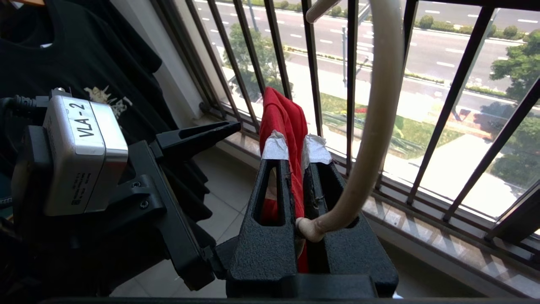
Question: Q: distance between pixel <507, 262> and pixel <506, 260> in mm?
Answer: about 7 mm

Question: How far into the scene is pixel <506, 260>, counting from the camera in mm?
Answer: about 878 mm

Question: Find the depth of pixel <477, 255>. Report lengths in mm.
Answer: about 915 mm

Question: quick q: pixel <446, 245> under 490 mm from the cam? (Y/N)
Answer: N

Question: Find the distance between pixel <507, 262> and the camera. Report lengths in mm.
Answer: about 878 mm

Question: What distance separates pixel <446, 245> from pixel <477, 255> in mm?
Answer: about 93 mm

